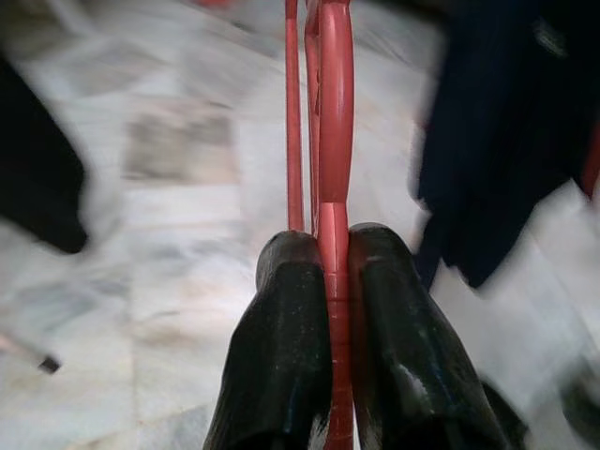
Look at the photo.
Query: How far back is the spot at pixel (11,405) relative to the spot at pixel (473,196), as seen by the camera in inches?
Result: The spot at pixel (11,405) is 14.3 in farther back.
Query: How far back is the spot at pixel (206,232) relative to the spot at pixel (100,375), as seen by the camera in inches?
Result: The spot at pixel (206,232) is 5.2 in farther back.
Query: I'm checking: the spot at pixel (133,307) further than 20 in from the camera?
Result: Yes
Query: What's the camera's distance to the spot at pixel (12,303) in inches?
Result: Depth: 33.6 in.
